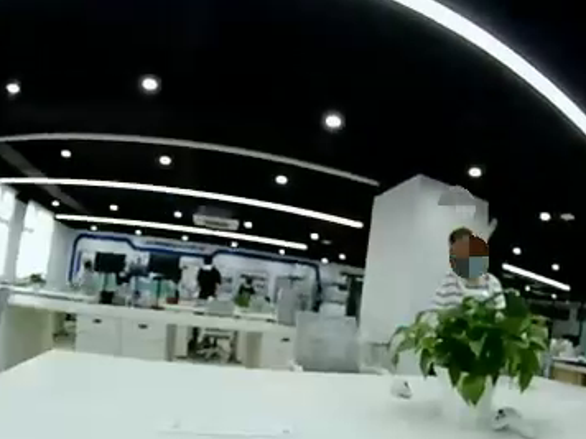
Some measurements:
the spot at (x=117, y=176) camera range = 185.4 in
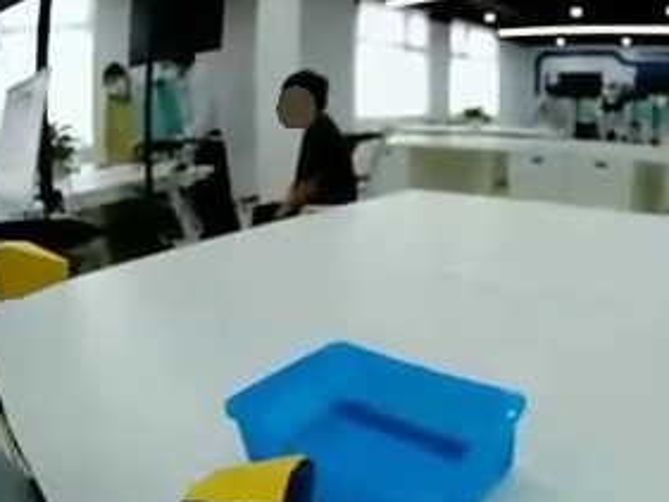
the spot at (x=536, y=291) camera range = 23.8 in
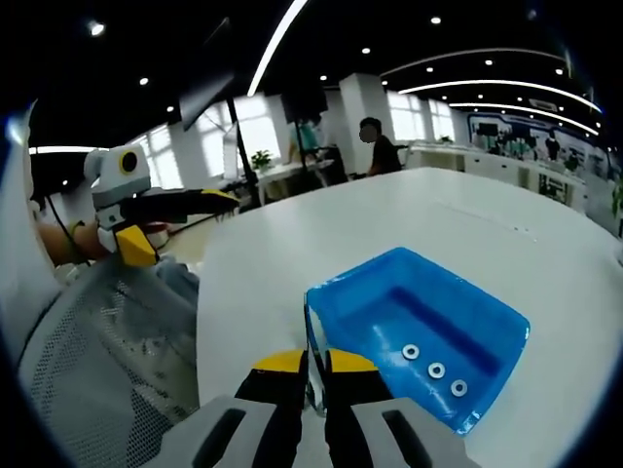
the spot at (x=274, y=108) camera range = 139.1 in
